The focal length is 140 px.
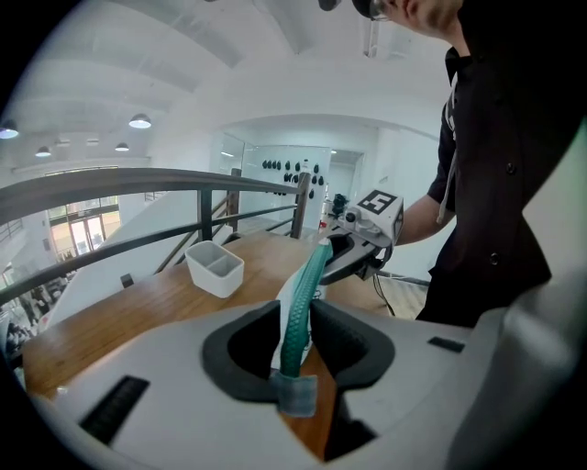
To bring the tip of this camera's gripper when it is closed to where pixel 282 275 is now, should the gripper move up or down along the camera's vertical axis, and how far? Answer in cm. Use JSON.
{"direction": "down", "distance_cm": 8.1}

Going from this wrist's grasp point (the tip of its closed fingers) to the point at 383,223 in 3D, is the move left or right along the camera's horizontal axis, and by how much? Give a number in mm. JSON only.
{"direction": "right", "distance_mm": 124}

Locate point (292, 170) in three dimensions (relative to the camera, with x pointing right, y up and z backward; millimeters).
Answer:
(-71, 1836, -3880)

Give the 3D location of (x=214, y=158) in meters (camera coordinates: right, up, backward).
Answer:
(-1.973, 1.817, -2.873)

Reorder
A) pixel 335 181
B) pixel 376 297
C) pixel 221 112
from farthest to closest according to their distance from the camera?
pixel 335 181 > pixel 221 112 > pixel 376 297

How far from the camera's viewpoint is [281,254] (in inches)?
21.38

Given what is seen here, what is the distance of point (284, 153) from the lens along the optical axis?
384.3 cm

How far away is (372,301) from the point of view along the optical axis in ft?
1.076

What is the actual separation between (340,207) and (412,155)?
4528 mm

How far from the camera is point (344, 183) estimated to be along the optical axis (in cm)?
544.5

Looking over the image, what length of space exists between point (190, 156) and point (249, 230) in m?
2.607

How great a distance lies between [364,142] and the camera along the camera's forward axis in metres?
2.909

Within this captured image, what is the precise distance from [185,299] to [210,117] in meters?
3.665

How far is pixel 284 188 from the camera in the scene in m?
1.304

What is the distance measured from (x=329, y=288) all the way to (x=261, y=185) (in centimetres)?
81.2

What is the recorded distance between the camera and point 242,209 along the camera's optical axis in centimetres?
449.3

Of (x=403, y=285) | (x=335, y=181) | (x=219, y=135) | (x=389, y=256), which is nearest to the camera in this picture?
(x=389, y=256)

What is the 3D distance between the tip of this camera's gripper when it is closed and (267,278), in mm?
299

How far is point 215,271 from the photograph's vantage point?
311mm

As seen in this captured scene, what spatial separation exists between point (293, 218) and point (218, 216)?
1478 mm

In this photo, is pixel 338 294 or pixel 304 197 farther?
pixel 304 197

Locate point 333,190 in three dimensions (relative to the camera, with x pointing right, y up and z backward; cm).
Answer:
(170.3, 183.1, -578.4)

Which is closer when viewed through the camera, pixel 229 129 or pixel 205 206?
pixel 205 206

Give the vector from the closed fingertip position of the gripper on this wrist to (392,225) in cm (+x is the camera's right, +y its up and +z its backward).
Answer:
(13.1, 6.3, -6.3)

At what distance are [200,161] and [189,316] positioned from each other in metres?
3.824

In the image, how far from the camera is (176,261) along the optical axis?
5.339 ft

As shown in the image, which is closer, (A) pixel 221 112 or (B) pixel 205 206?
(B) pixel 205 206
